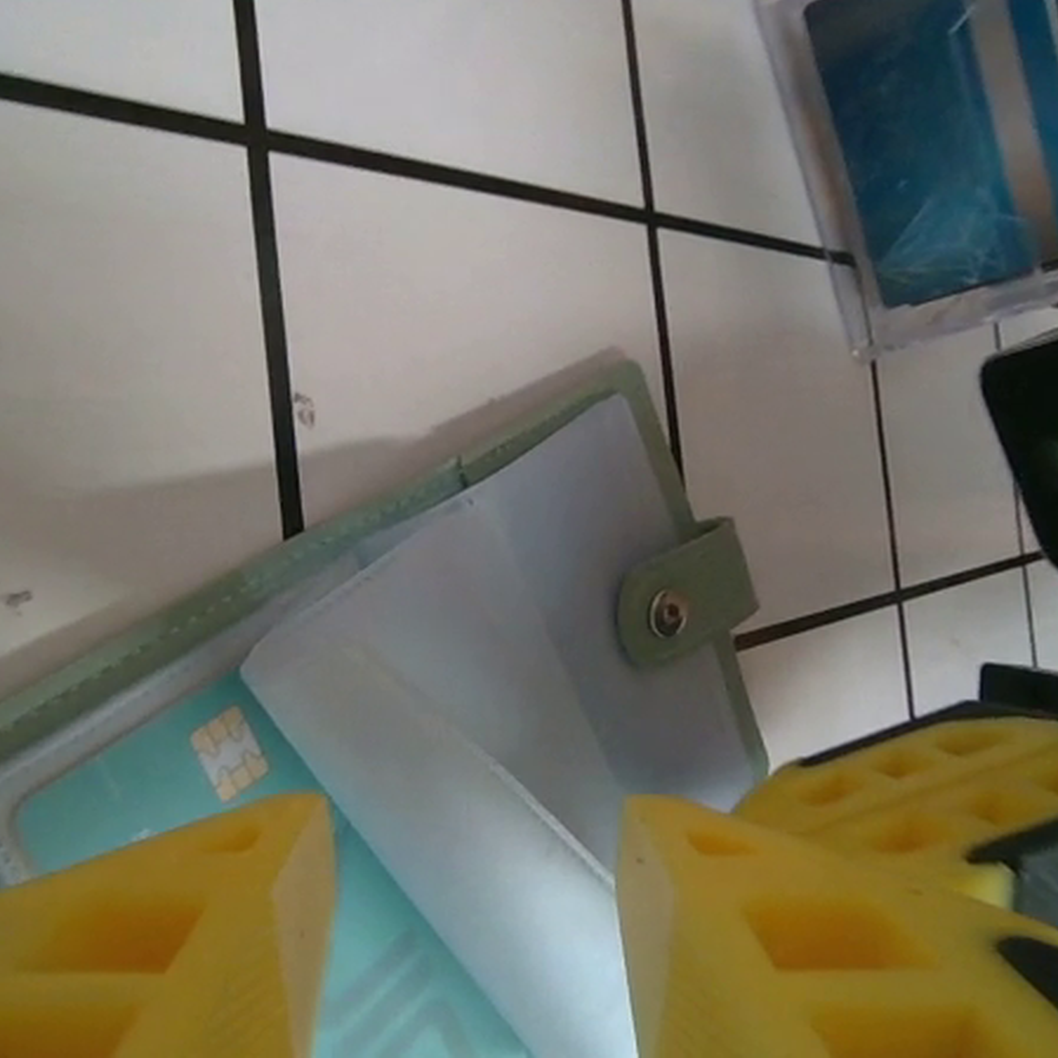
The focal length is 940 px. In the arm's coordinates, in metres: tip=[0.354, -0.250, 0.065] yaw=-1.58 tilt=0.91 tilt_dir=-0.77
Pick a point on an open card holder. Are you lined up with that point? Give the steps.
Open card holder: pixel (526, 540)
Spot straight below the gripper: (222, 776)
Gap right in the image ≈ 0.062 m
Gap up in the image ≈ 0.038 m
Image right, in the arm's axes = (cos(yaw), sin(yaw)) = (cos(-1.58), sin(-1.58)) = (-0.009, -1.000)
Image up, in the arm's axes = (-sin(yaw), cos(yaw)) = (1.000, -0.009)
Move = gap right × image right + gap up × image up = 0.062 × (-0.009, -1.000) + 0.038 × (1.000, -0.009) = (0.037, -0.062) m
Target = tip + move = (0.354, -0.250) + (0.037, -0.062) = (0.391, -0.312) m
Distance to move = √(0.037² + (-0.062)²) = 0.072 m
Lined up (within 0.02 m)? 0.072 ≥ 0.02, so no
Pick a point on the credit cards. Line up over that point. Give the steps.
Credit cards: pixel (986, 126)
Spot straight below the gripper: (222, 776)
Gap right in the image ≈ 0.186 m
Gap up in the image ≈ 0.152 m
Image right, in the arm's axes = (cos(yaw), sin(yaw)) = (cos(-1.58), sin(-1.58)) = (-0.009, -1.000)
Image up, in the arm's axes = (-sin(yaw), cos(yaw)) = (1.000, -0.009)
Move = gap right × image right + gap up × image up = 0.186 × (-0.009, -1.000) + 0.152 × (1.000, -0.009) = (0.150, -0.187) m
Target = tip + move = (0.354, -0.250) + (0.150, -0.187) = (0.504, -0.437) m
Distance to move = √(0.150² + (-0.187)²) = 0.240 m
Lined up before the move (within 0.02 m)? 0.240 ≥ 0.02, so no
